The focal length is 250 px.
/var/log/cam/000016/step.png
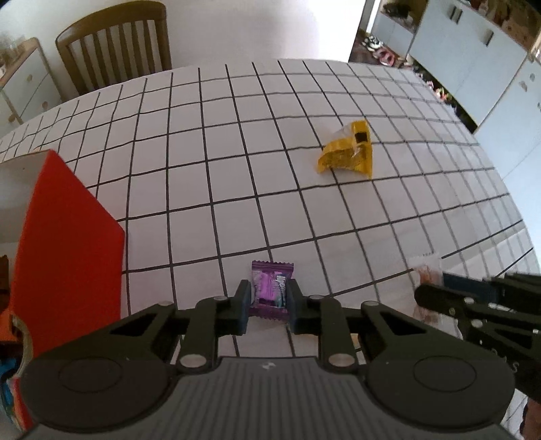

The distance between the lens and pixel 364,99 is 28 cm.
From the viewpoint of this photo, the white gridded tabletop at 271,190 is 21 cm away.
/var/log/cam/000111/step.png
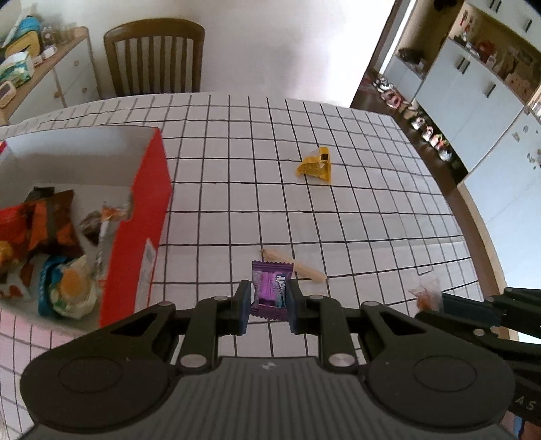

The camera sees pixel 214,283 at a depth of 27 cm.
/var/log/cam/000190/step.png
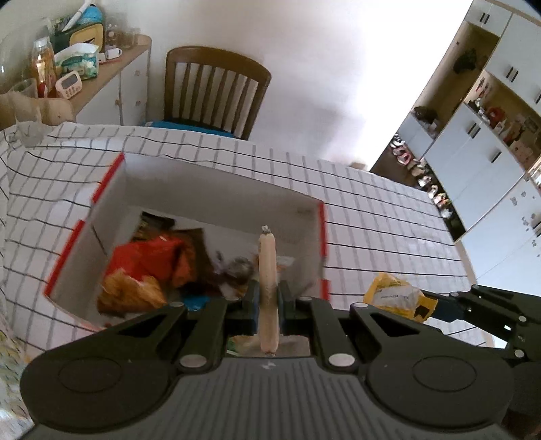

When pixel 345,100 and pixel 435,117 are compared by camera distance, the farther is pixel 435,117.
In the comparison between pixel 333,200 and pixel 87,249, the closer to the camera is pixel 87,249.
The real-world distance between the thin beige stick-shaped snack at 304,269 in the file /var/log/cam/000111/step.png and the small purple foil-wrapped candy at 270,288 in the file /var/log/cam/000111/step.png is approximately 14 cm.
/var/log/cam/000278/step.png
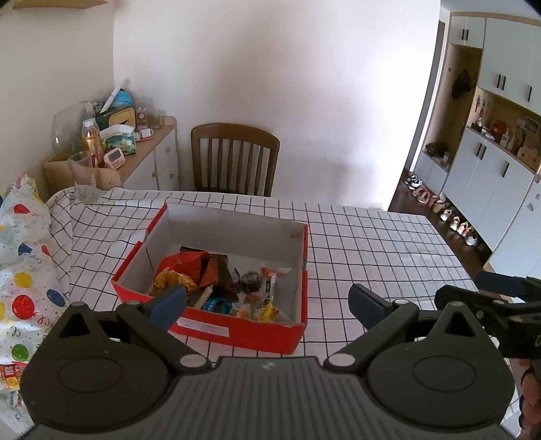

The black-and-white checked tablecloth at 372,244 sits 59 cm from the camera.
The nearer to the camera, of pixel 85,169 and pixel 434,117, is pixel 85,169.
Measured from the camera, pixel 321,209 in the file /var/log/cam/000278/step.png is 68 cm away.
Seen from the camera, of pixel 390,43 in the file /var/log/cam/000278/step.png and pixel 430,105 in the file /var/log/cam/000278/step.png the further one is pixel 430,105 in the file /var/log/cam/000278/step.png.
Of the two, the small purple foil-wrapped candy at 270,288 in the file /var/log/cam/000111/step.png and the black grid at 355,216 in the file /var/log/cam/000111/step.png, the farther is the black grid.
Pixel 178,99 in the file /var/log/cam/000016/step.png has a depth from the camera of 26 cm.
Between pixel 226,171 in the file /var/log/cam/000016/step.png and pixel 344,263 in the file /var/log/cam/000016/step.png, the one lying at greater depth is pixel 226,171 in the file /var/log/cam/000016/step.png.
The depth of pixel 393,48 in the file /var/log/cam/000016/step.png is 177 cm.
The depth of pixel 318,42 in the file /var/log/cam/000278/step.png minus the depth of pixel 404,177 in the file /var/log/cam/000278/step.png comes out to -179 cm.
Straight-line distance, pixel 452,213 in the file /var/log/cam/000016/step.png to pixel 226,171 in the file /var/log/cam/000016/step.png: 24 cm.
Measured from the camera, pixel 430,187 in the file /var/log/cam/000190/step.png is 209 cm away.
